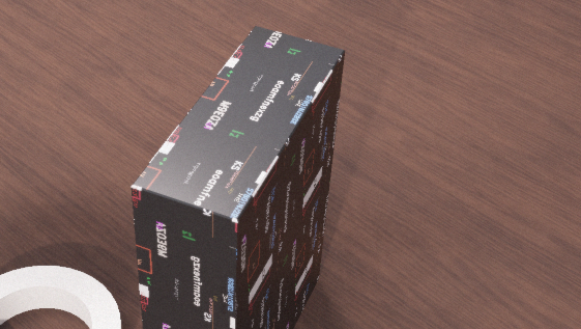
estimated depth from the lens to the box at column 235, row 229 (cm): 46.6
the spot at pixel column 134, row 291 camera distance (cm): 69.2
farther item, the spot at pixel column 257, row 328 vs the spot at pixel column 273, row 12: spot at pixel column 273, row 12
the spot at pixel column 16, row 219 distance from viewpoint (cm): 73.8
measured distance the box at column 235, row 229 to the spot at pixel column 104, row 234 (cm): 29.2
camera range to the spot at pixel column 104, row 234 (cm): 73.2
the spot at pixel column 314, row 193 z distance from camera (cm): 60.8
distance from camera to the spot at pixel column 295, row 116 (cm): 52.2
